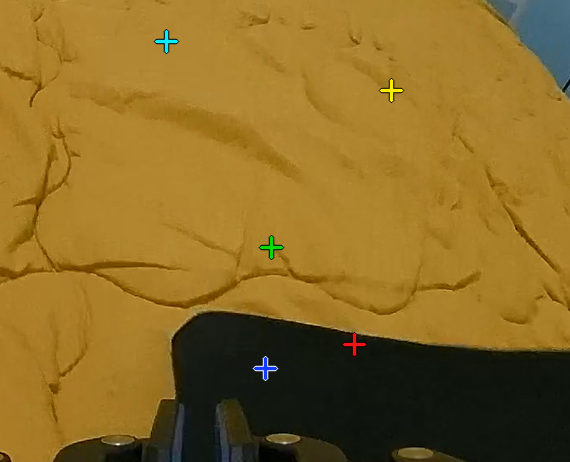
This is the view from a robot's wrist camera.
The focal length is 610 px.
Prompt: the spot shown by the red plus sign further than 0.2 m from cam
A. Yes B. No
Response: A

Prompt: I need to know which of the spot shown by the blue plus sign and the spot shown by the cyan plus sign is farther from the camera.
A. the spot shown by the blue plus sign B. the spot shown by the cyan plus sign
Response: B

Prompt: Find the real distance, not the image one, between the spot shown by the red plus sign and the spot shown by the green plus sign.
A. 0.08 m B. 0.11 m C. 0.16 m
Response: A

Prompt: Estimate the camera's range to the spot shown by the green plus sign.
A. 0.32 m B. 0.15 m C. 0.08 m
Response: A

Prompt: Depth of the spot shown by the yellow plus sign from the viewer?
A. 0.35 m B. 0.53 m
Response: B

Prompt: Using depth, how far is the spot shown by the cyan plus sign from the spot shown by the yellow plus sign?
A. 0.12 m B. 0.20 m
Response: B

